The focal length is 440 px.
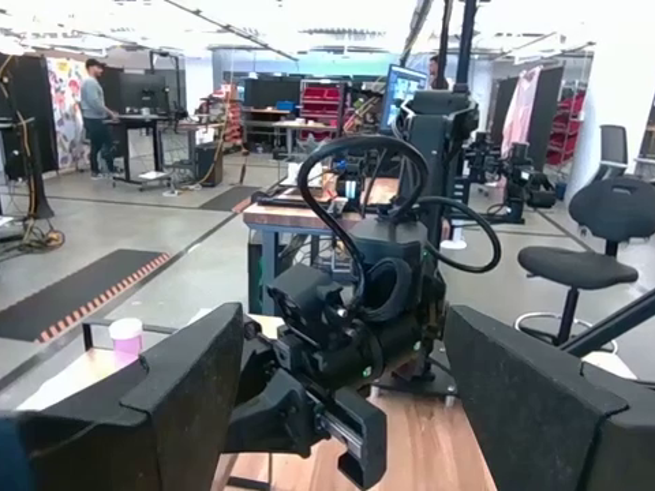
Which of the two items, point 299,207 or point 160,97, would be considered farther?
point 160,97

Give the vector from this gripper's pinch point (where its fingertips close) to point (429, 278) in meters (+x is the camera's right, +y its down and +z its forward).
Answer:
(0.072, 0.006, 0.236)

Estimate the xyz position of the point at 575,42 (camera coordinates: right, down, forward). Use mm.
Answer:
(2463, -2019, 4460)

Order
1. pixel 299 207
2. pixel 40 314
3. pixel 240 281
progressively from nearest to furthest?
pixel 299 207 → pixel 40 314 → pixel 240 281

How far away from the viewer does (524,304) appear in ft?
9.430

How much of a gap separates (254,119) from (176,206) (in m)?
1.444

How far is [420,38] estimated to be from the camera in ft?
16.468

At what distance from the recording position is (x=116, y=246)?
3734 millimetres

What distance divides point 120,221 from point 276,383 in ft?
15.192

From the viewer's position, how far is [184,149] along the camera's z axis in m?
5.806

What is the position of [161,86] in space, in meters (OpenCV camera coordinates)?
(-1.991, -1.907, 5.227)

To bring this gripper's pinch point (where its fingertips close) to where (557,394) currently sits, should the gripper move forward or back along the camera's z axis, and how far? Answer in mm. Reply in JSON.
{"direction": "back", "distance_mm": 42}

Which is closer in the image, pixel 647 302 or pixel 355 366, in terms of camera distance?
pixel 355 366

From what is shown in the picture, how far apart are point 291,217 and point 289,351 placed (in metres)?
1.443

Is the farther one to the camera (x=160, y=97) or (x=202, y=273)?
(x=160, y=97)

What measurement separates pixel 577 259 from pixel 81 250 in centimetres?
357.9

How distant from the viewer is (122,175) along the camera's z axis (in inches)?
228.66

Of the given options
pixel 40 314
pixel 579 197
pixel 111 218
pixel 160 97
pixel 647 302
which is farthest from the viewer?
pixel 160 97

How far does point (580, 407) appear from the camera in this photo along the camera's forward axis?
63 millimetres

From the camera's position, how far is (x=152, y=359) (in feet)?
0.233

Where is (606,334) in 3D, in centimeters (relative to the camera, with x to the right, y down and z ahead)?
(36.8, 11.8, 59.1)

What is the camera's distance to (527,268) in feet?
7.100

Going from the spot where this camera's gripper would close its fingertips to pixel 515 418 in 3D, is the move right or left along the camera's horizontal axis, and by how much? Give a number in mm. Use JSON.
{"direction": "right", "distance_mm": 27}

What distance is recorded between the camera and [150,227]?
430.4 cm

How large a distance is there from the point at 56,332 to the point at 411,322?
2.613m

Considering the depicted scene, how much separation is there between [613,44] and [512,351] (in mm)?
5301

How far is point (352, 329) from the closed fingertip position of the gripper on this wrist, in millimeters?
220
